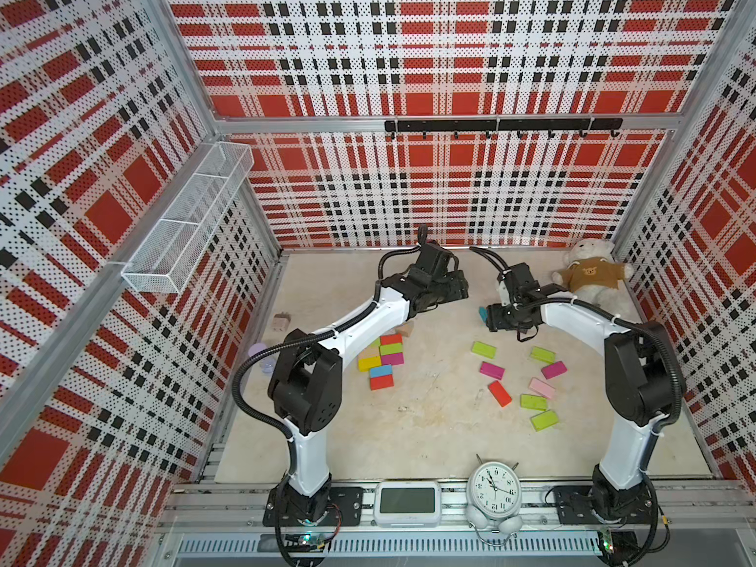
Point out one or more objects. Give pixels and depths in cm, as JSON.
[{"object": "blue rectangular block", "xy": [376, 371], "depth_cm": 95.2}, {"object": "red block", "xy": [397, 339], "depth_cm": 100.8}, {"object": "white wire mesh basket", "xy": [166, 263], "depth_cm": 69.6}, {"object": "lime green block", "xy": [534, 402], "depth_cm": 88.5}, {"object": "lime green block lowest", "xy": [542, 420], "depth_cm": 86.6}, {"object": "pink rectangular block", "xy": [540, 387], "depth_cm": 91.5}]
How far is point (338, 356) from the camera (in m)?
0.50
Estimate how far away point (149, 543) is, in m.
0.71
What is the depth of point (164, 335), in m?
0.76
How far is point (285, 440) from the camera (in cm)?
53.9
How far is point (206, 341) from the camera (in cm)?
90.3
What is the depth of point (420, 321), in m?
1.05
